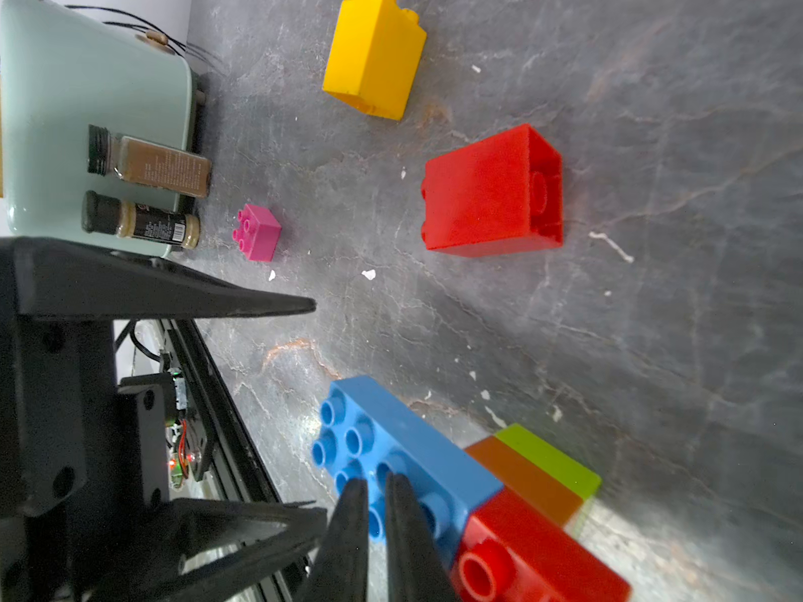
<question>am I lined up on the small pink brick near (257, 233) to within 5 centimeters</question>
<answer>no</answer>
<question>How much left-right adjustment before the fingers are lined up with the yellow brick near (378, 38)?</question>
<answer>left: 0.1 centimeters</answer>
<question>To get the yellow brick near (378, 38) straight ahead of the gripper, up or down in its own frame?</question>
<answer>up</answer>
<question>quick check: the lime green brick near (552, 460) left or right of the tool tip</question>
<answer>right</answer>
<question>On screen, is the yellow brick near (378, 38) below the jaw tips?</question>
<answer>no</answer>
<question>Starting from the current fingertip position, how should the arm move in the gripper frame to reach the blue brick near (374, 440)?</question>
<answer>left: 0.1 centimeters, up: 0.1 centimeters, forward: 1.6 centimeters</answer>
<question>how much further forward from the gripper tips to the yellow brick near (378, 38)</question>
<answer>12.3 centimeters</answer>
